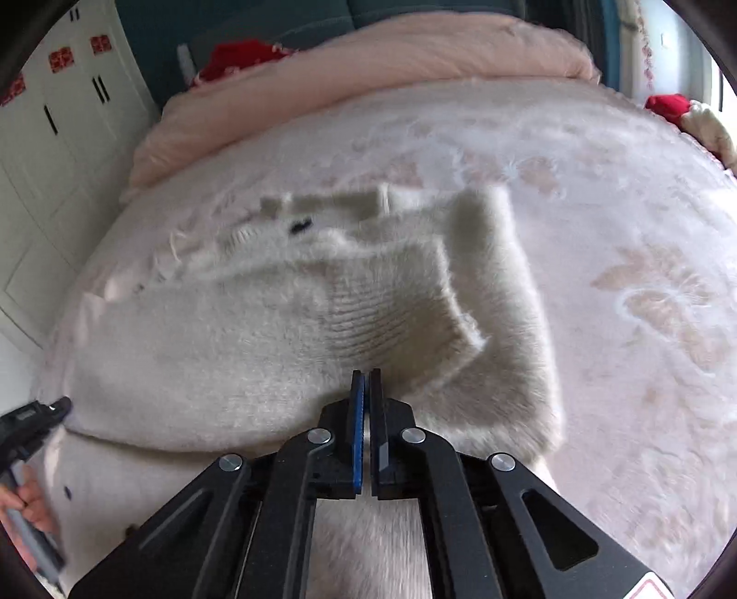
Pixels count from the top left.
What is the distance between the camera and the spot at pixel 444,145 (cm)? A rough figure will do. roughly 30 centimetres
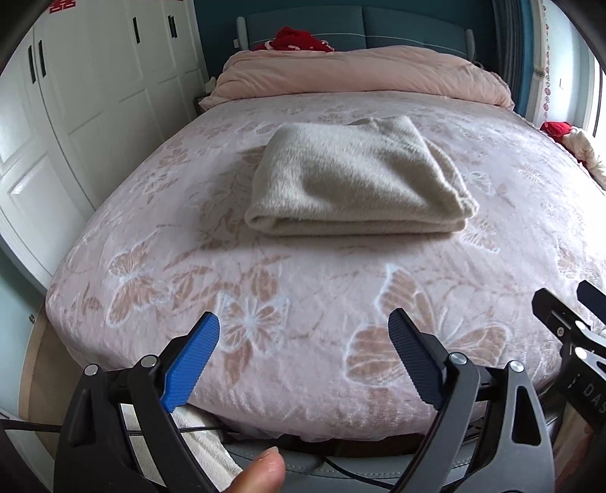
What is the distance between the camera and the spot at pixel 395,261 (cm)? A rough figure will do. roughly 18 centimetres
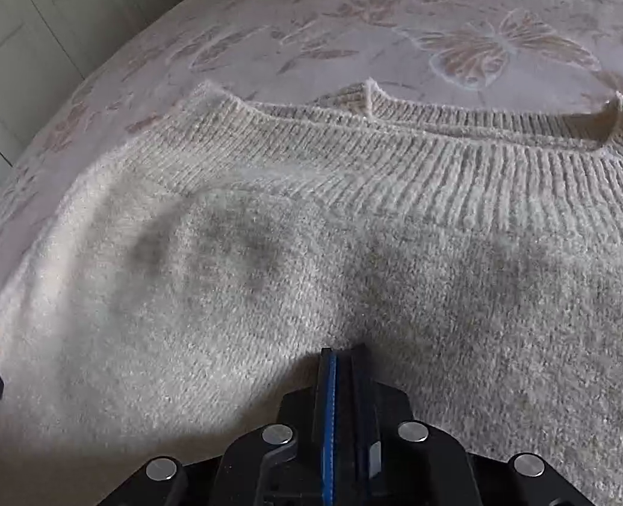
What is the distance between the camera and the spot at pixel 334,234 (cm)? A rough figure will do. roughly 13 centimetres
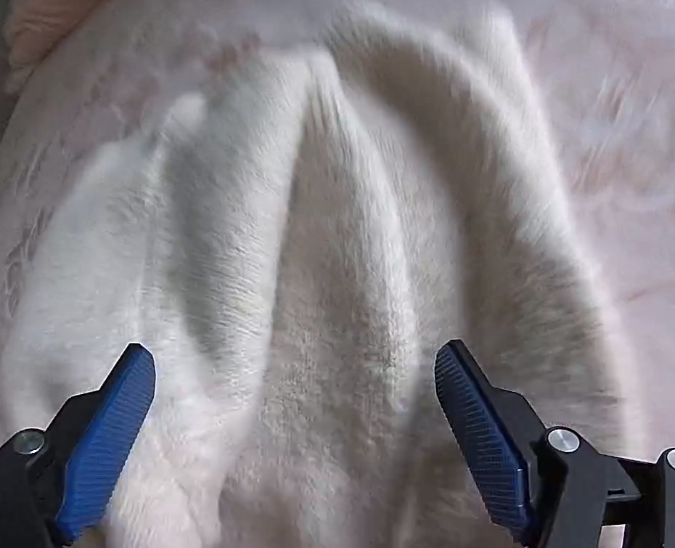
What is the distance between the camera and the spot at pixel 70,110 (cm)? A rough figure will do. roughly 53 centimetres
